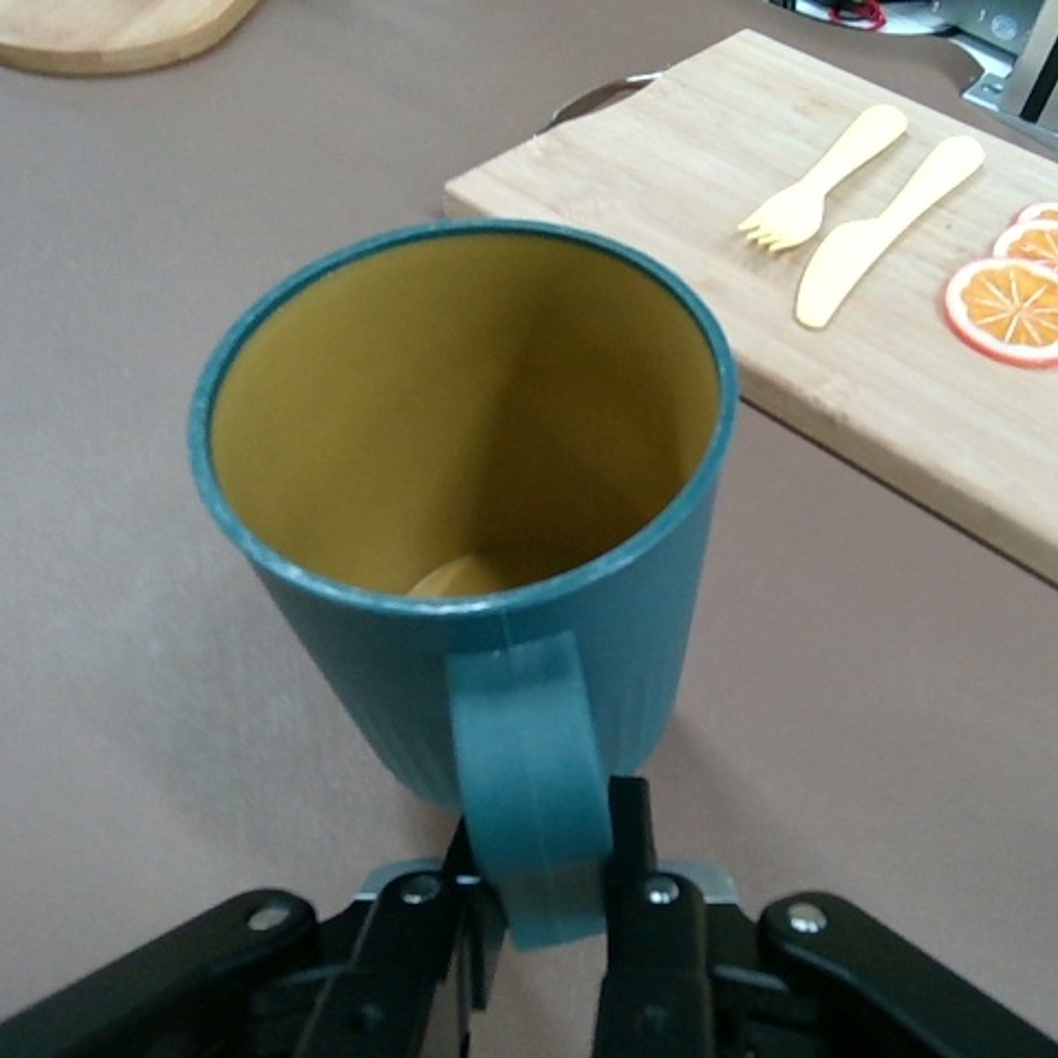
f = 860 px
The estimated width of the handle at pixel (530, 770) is 1.8 centimetres.
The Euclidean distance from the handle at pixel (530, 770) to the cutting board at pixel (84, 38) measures 48.1 centimetres.
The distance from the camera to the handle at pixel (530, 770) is 10.4 centimetres.
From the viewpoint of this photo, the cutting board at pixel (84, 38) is 41.3 centimetres away.
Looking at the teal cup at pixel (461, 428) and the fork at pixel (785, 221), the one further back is the fork.
